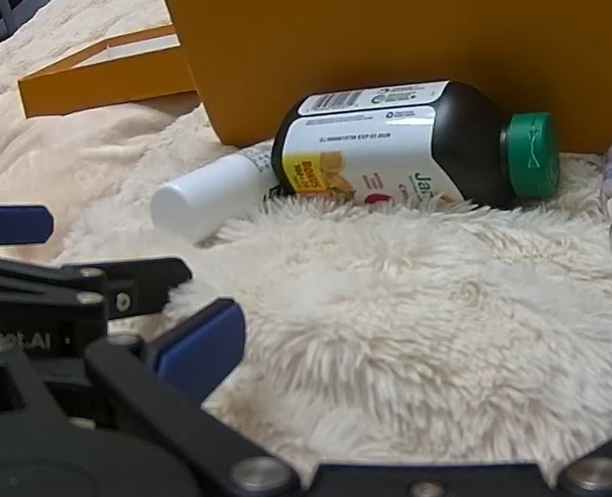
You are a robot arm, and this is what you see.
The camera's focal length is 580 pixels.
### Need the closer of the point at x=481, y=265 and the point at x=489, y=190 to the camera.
point at x=481, y=265

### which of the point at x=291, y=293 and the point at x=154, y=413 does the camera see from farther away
point at x=291, y=293

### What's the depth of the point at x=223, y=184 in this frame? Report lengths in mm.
273

